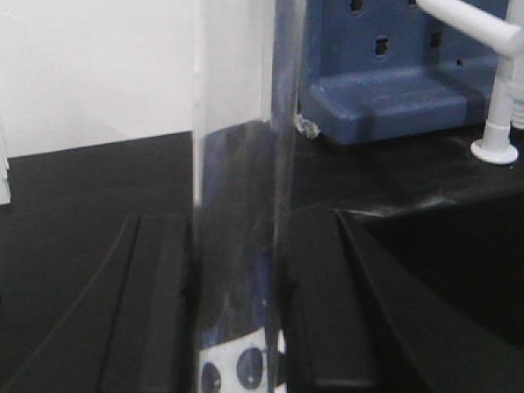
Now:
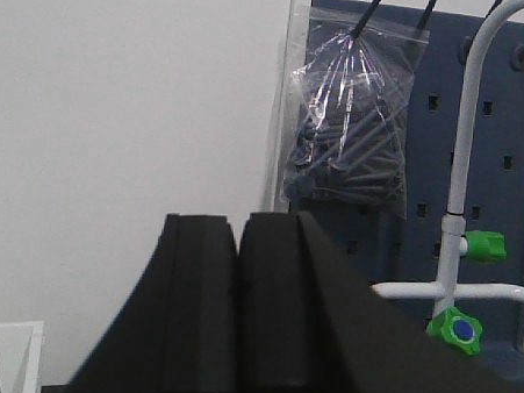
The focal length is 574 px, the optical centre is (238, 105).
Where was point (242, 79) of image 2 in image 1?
out of view
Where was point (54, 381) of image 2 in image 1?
[34, 150]
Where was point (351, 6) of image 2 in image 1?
out of view
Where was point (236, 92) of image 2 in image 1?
out of view
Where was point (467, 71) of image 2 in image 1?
out of view
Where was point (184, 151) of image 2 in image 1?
out of view
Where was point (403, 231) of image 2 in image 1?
out of view
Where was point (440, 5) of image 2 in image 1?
out of view
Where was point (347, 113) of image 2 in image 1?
out of view
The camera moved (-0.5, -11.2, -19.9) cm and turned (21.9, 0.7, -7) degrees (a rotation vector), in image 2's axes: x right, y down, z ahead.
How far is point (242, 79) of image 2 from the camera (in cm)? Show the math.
Match in image 1: out of view, so can't triangulate
Depth by eye ~ 79.7 cm
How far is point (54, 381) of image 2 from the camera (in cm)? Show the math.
Match in image 1: (34, 150)
Lens distortion: small
Corrected for the turn = (34, 150) rotated by (-21.9, -0.7, 7) degrees = (-14, 360)
Disparity in x = -14 - 54 = -68 px
Pixels from centre = -14 - 238 = -252 px
Depth = (focal length * move right - pixels from centre * move ahead) / disparity = (574 * (-0.5) - (-252) * (-19.9)) / (-68) = (-287 - 5014.8) / (-68) = -5301.8 / (-68) = 78.0 cm
